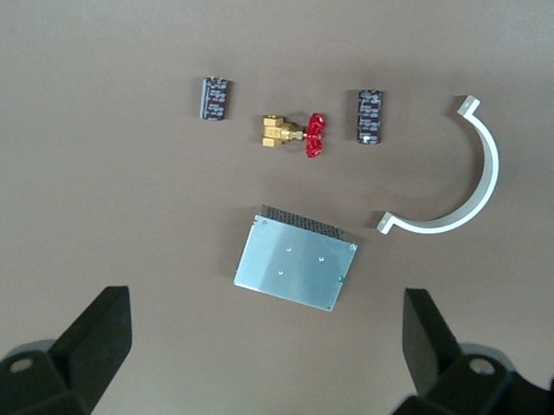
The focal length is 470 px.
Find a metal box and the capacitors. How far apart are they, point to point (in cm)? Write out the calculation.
Metal box: at (294, 260), depth ≈ 57.0 cm
Capacitors: at (217, 98), depth ≈ 53.4 cm
Gap in the image plane ≈ 21.5 cm
Depth gap = 57.0 − 53.4 = 3.6 cm
Distance = √(gap in the image plane² + depth gap²) = √(21.5² + 3.6²) = 21.8 cm
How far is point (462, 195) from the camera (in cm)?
59.3
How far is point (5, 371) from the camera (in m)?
0.102
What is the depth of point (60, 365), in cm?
11.3
